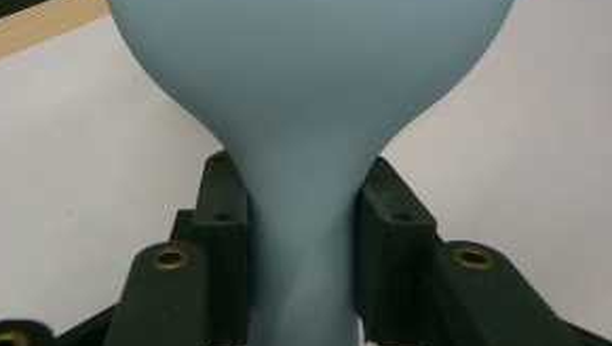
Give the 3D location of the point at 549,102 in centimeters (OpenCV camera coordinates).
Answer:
(14.5, -4.3, 29.0)

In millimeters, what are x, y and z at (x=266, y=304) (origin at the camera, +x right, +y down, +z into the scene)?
(-8, 25, 86)

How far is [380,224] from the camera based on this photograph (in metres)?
0.077

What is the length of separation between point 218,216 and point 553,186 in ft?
0.729

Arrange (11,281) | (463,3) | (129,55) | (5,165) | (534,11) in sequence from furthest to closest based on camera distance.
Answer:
(534,11), (129,55), (5,165), (11,281), (463,3)

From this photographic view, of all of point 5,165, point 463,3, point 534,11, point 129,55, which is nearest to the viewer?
point 463,3

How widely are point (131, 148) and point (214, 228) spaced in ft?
0.667

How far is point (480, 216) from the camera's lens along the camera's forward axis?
0.777 feet

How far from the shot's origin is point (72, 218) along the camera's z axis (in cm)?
22.6

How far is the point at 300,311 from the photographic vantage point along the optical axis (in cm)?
8.5

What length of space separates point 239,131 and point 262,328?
0.037 m

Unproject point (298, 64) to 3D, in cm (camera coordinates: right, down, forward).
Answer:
(-0.1, -1.7, 7.1)

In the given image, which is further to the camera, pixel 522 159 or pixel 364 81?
pixel 522 159

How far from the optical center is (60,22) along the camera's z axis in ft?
1.218

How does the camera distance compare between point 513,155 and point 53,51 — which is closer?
point 513,155

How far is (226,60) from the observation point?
71 mm

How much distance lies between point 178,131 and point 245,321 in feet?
0.668

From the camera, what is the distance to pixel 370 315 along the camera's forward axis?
0.083 meters

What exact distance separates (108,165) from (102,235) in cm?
4.7

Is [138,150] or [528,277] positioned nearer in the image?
[528,277]

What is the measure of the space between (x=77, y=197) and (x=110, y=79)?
100 millimetres

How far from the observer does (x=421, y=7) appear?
0.222 feet

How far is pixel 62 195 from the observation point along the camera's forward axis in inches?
9.24
